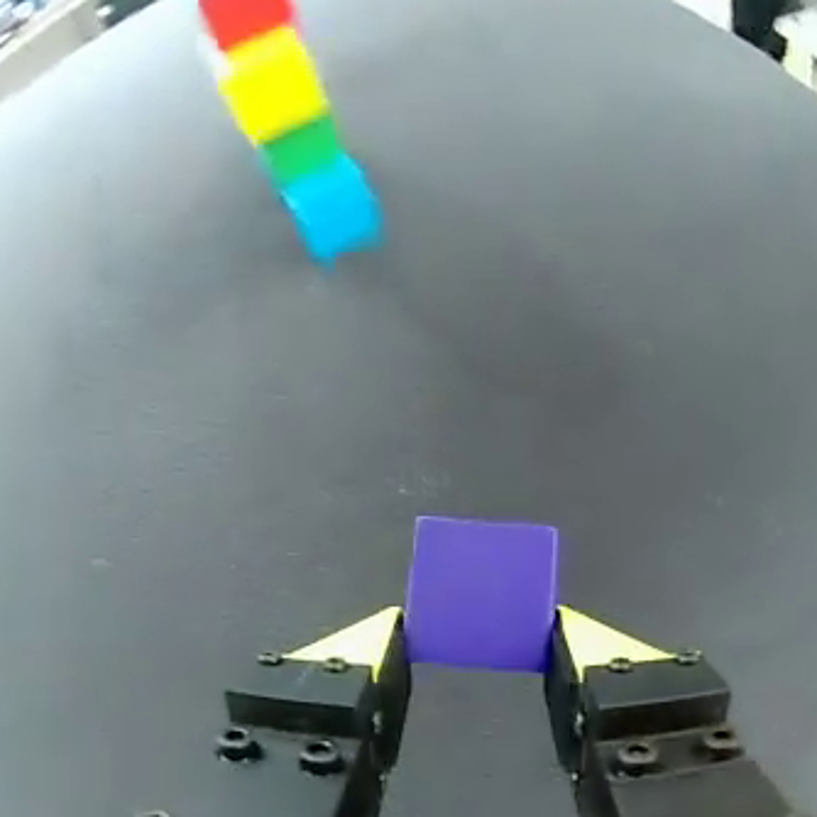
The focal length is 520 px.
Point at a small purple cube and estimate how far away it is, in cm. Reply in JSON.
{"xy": [483, 578], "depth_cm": 10.4}
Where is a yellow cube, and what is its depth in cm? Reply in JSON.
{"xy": [270, 89], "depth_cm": 13.7}
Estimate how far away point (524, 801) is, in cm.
12.7
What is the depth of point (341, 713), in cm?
6.7
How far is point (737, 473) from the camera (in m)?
0.162
